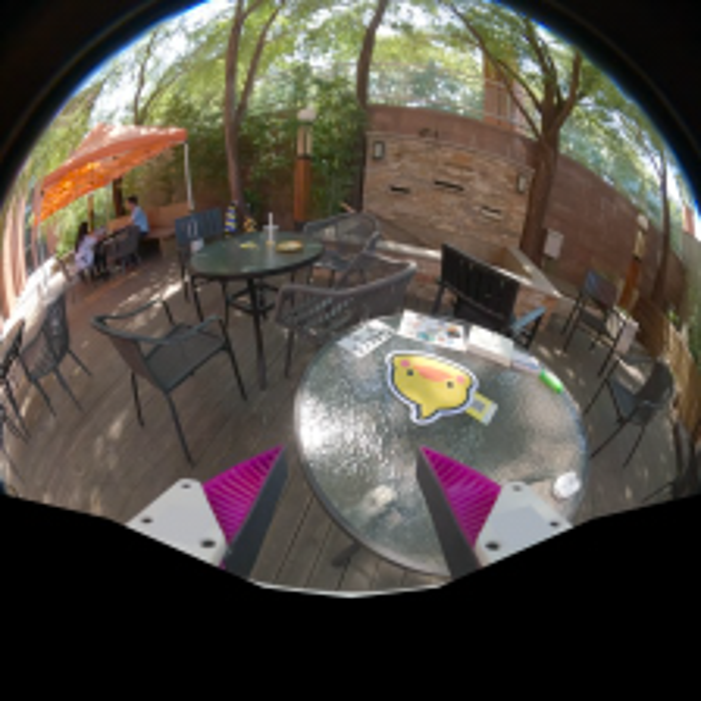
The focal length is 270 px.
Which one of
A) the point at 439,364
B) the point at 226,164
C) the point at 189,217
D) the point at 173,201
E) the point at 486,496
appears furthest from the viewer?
the point at 173,201

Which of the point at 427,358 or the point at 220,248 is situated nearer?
the point at 427,358

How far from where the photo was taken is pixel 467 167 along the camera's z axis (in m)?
3.124

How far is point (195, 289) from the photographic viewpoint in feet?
5.920

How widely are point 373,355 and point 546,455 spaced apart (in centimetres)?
50.7

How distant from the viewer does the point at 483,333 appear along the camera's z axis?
79.6 centimetres

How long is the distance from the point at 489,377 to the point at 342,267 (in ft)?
5.232

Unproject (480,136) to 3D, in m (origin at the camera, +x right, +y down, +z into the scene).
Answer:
(1.986, -3.274, 2.813)

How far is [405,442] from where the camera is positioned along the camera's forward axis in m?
0.501

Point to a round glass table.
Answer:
(377, 439)

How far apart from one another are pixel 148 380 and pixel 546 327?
3.415 metres

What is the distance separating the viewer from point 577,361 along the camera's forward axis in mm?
2036

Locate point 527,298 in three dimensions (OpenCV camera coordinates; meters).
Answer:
(1.763, -0.508, 2.290)

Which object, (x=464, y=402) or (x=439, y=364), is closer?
(x=464, y=402)

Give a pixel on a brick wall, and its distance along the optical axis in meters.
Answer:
[439, 173], 3.326 meters

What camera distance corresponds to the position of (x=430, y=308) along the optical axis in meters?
2.499

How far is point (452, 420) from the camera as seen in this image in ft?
1.805

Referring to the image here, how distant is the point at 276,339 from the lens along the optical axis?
1915 millimetres

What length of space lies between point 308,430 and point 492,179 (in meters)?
4.356
